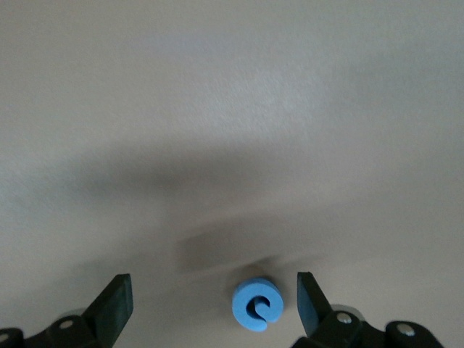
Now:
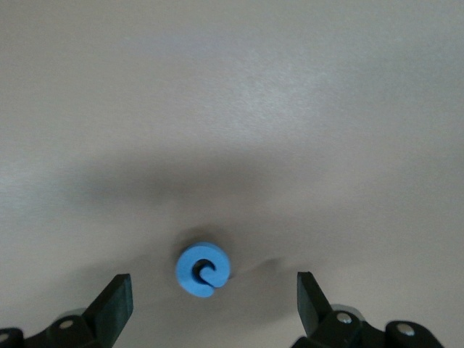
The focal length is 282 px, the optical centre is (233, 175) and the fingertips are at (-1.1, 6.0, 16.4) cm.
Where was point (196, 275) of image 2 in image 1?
[251, 310]
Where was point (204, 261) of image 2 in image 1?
[258, 297]
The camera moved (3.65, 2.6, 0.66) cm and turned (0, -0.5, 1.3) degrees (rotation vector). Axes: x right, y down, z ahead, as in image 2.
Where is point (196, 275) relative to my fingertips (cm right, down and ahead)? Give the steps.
In image 1: (251, 310)
Lens distortion: small
Corrected for the turn = (251, 310) rotated by (0, 0.5, -1.3) degrees = (257, 310)
Parallax in x = 257 − 196 = 61 px
Pixels from centre = 257 − 233 = 24 px
Depth = (focal length × move right − pixels from centre × move ahead) ÷ parallax = (282 × 3.65 − 24 × 0.66) ÷ 61 = (1029.3 − 15.84) ÷ 61 = 1013.46 ÷ 61 = 16.6 cm
Right of the camera = (x − centre x) × depth ÷ focal length = (196 − 233) × 16.6 ÷ 282 = -2.2 cm
Down from the camera = (y − centre y) × depth ÷ focal length = (275 − 175) × 16.6 ÷ 282 = 5.9 cm
Offset = (right, down, depth) − fingertips = (-2.2, 5.9, 16.6) − (-1.1, 6.0, 16.4) = (-1.1, -0.1, 0.2) cm
Would the fingertips close on that exact spot? yes
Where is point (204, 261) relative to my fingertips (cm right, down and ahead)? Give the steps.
In image 1: (258, 297)
Lens distortion: small
Corrected for the turn = (258, 297) rotated by (0, 0.5, -1.3) degrees = (263, 296)
Parallax in x = 263 − 204 = 59 px
Pixels from centre = 263 − 233 = 30 px
Depth = (focal length × move right − pixels from centre × move ahead) ÷ parallax = (282 × 3.65 − 30 × 0.66) ÷ 59 = (1029.3 − 19.8) ÷ 59 = 1009.5 ÷ 59 = 17.1 cm
Right of the camera = (x − centre x) × depth ÷ focal length = (204 − 233) × 17.1 ÷ 282 = -1.8 cm
Down from the camera = (y − centre y) × depth ÷ focal length = (261 − 175) × 17.1 ÷ 282 = 5.2 cm
Offset = (right, down, depth) − fingertips = (-1.8, 5.2, 17.1) − (-1.1, 6.0, 16.4) = (-0.7, -0.8, 0.7) cm
Would the fingertips close on that exact spot? maybe
